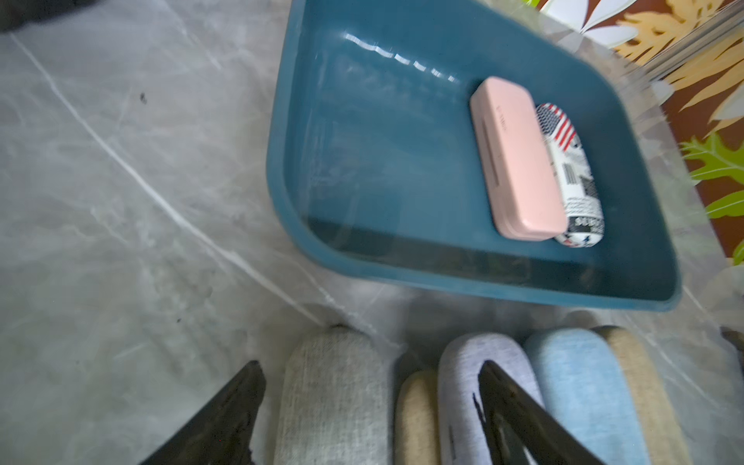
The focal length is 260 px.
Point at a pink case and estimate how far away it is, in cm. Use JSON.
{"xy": [528, 210], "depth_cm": 23.4}
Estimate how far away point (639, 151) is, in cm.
27.0
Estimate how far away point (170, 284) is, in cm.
15.4
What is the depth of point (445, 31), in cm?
25.2
